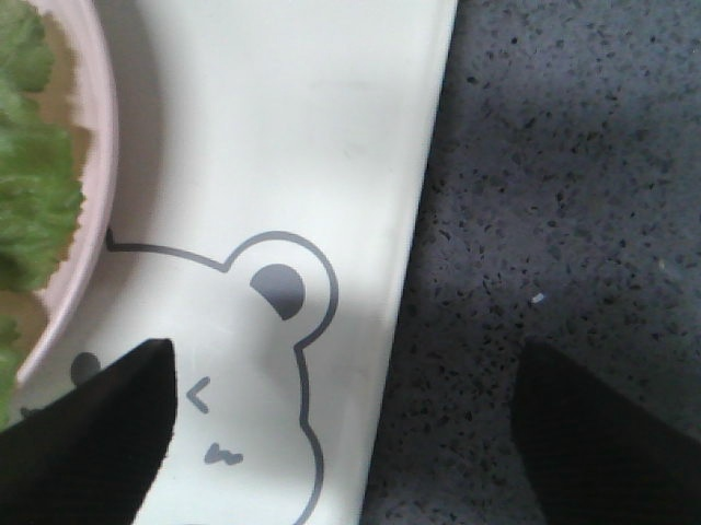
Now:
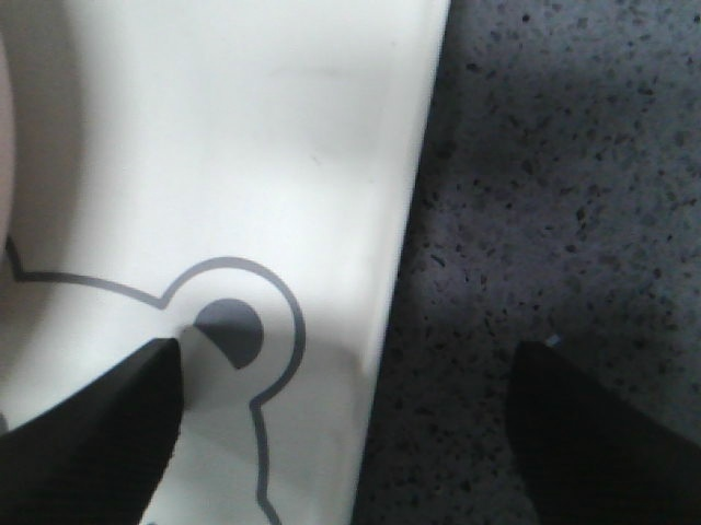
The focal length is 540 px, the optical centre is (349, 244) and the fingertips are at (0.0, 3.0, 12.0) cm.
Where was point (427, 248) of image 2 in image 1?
[436, 224]
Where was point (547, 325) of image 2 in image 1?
[533, 286]
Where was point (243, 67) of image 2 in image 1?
[289, 81]
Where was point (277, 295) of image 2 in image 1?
[315, 261]
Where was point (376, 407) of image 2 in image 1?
[395, 351]
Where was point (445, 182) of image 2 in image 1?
[450, 171]
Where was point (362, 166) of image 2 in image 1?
[383, 159]
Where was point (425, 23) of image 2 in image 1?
[433, 45]
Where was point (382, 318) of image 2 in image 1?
[400, 279]
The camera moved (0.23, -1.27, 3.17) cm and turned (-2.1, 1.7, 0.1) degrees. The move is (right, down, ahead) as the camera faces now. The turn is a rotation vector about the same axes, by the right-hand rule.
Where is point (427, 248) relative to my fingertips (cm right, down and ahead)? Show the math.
In image 1: (436, 224)
Lens distortion: small
Corrected for the turn = (436, 224) rotated by (2.1, -1.7, -0.1) degrees = (420, 204)
Parallax in y = 204 - 248 = -44 px
Pixels from centre = 204 - 244 = -40 px
Depth = (focal length * move down - pixels from centre * move ahead) / parallax = (540 * (-1.27) - (-40) * 3.17) / (-44) = (-685.8 - (-126.8)) / (-44) = -559 / (-44) = 12.7 cm
Right of the camera = (x - centre x) * depth / focal length = (427 - 349) * 12.7 / 540 = 1.8 cm
Down from the camera = (y - centre y) * depth / focal length = (248 - 244) * 12.7 / 540 = 0.1 cm
From the fingertips = (right, down, depth) - fingertips = (1.8, 0.1, 12.7) - (0.0, 3.0, 12.0) = (1.8, -2.9, 0.7) cm
Between the fingers? no
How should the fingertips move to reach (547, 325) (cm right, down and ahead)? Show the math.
In image 1: (533, 286)
Lens distortion: small
Corrected for the turn = (533, 286) rotated by (2.1, -1.7, -0.1) degrees = (515, 266)
Parallax in y = 266 - 325 = -59 px
Pixels from centre = 266 - 244 = 22 px
Depth = (focal length * move down - pixels from centre * move ahead) / parallax = (540 * (-1.27) - 22 * 3.17) / (-59) = (-685.8 - 69.74) / (-59) = -755.54 / (-59) = 12.8 cm
Right of the camera = (x - centre x) * depth / focal length = (547 - 349) * 12.8 / 540 = 4.7 cm
Down from the camera = (y - centre y) * depth / focal length = (325 - 244) * 12.8 / 540 = 1.9 cm
From the fingertips = (right, down, depth) - fingertips = (4.7, 1.9, 12.8) - (0.0, 3.0, 12.0) = (4.7, -1.1, 0.8) cm
Between the fingers? maybe
